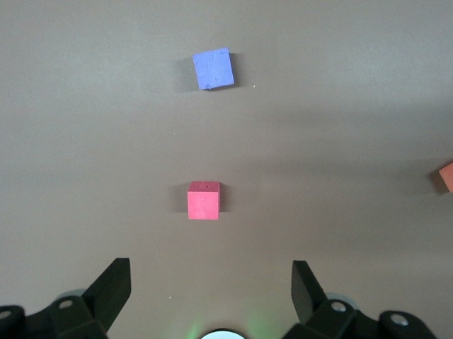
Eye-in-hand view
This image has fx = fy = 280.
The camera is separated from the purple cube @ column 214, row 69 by 0.466 m.
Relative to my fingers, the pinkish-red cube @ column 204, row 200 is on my left.
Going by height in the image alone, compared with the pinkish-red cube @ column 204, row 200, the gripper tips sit lower.
